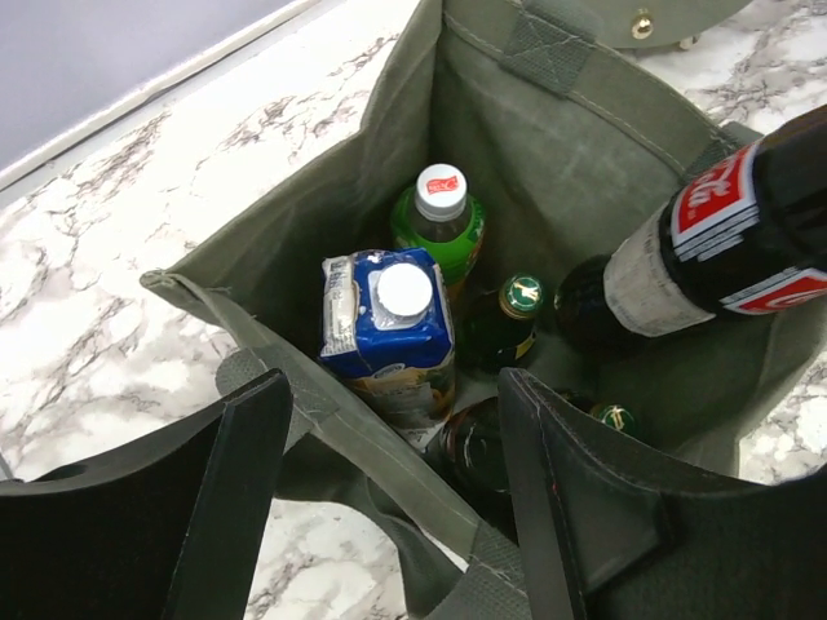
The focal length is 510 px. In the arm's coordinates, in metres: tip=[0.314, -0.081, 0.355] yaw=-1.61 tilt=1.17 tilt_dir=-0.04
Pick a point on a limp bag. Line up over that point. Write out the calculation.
Limp bag: pixel (566, 138)
Going straight down, the gripper lands at: (411, 441)
Error right in the image ≈ 0.089 m
Error up in the image ≈ 0.148 m
Image right, in the arm's axes = (cos(yaw), sin(yaw)) = (cos(-1.61), sin(-1.61)) = (-0.039, -0.999)
Image up, in the arm's axes = (-sin(yaw), cos(yaw)) = (0.999, -0.039)
Move = error right × image right + error up × image up = 0.089 × (-0.039, -0.999) + 0.148 × (0.999, -0.039) = (0.144, -0.095) m
Target = tip + move = (0.314, -0.081) + (0.144, -0.095) = (0.458, -0.176) m
Length of the move = √(0.144² + (-0.095)²) = 0.173 m
Lined up before moving (within 0.02 m)? 0.173 ≥ 0.02, so no
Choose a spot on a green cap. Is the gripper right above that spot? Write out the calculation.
Green cap: pixel (521, 293)
Going straight down, the gripper lands at: (411, 441)
Error right in the image ≈ 0.071 m
Error up in the image ≈ 0.079 m
Image right, in the arm's axes = (cos(yaw), sin(yaw)) = (cos(-1.61), sin(-1.61)) = (-0.039, -0.999)
Image up, in the arm's axes = (-sin(yaw), cos(yaw)) = (0.999, -0.039)
Move = error right × image right + error up × image up = 0.071 × (-0.039, -0.999) + 0.079 × (0.999, -0.039) = (0.076, -0.074) m
Target = tip + move = (0.314, -0.081) + (0.076, -0.074) = (0.390, -0.155) m
Length of the move = √(0.076² + (-0.074)²) = 0.106 m
Lined up (within 0.02 m)? 0.106 ≥ 0.02, so no
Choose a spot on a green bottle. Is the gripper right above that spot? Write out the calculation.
Green bottle: pixel (498, 330)
Going straight down, the gripper lands at: (411, 441)
Error right in the image ≈ 0.064 m
Error up in the image ≈ 0.072 m
Image right, in the arm's axes = (cos(yaw), sin(yaw)) = (cos(-1.61), sin(-1.61)) = (-0.039, -0.999)
Image up, in the arm's axes = (-sin(yaw), cos(yaw)) = (0.999, -0.039)
Move = error right × image right + error up × image up = 0.064 × (-0.039, -0.999) + 0.072 × (0.999, -0.039) = (0.069, -0.067) m
Target = tip + move = (0.314, -0.081) + (0.069, -0.067) = (0.383, -0.148) m
Length of the move = √(0.069² + (-0.067)²) = 0.096 m
Lined up (within 0.02 m)? 0.096 ≥ 0.02, so no
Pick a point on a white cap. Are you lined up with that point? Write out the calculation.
White cap: pixel (441, 184)
Going straight down, the gripper lands at: (411, 441)
Error right in the image ≈ 0.021 m
Error up in the image ≈ 0.135 m
Image right, in the arm's axes = (cos(yaw), sin(yaw)) = (cos(-1.61), sin(-1.61)) = (-0.039, -0.999)
Image up, in the arm's axes = (-sin(yaw), cos(yaw)) = (0.999, -0.039)
Move = error right × image right + error up × image up = 0.021 × (-0.039, -0.999) + 0.135 × (0.999, -0.039) = (0.134, -0.026) m
Target = tip + move = (0.314, -0.081) + (0.134, -0.026) = (0.448, -0.107) m
Length of the move = √(0.134² + (-0.026)²) = 0.136 m
Lined up (within 0.02 m)? 0.136 ≥ 0.02, so no
